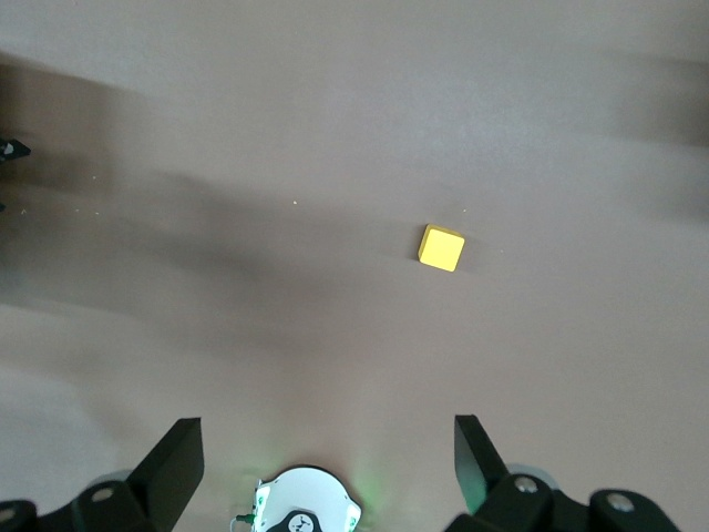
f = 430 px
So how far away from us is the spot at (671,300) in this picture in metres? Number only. 0.618
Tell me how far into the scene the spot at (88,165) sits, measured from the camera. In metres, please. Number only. 0.646
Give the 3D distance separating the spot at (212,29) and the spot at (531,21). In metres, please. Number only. 0.423
